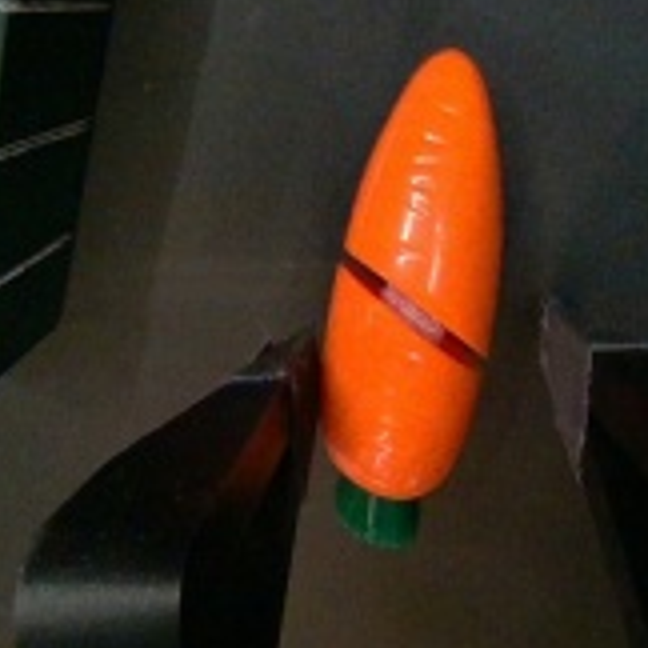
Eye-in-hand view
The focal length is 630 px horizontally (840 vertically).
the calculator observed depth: no calculator in view
carrot pixel: <422, 282>
distance from camera to the point at <450, 350>: 4.9 inches
